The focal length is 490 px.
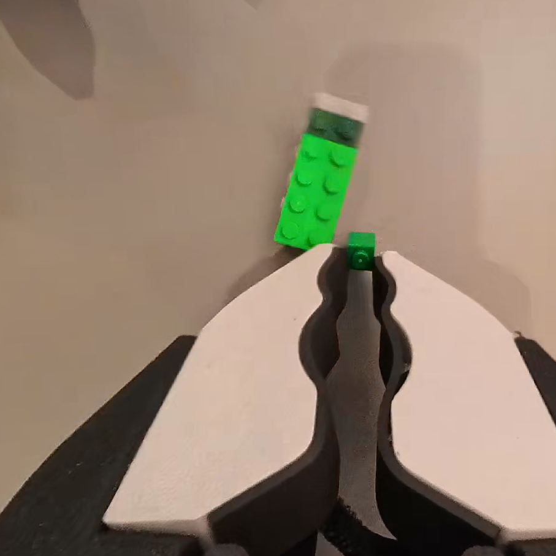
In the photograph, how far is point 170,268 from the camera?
6.32 inches

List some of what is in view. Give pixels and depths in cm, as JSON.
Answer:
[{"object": "tiny green brick", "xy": [360, 249], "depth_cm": 13.7}]

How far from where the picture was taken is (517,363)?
8.2cm

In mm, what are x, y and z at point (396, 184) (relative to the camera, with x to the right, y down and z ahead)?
(40, -30, 154)

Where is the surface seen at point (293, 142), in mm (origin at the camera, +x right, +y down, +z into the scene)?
(7, -42, 159)

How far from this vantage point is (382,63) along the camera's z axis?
0.157 metres

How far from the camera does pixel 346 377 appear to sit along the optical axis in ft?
0.500

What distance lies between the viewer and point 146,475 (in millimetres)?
72

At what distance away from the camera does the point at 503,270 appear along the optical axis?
149 mm

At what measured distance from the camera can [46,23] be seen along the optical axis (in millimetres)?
169

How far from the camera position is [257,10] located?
16.2 centimetres
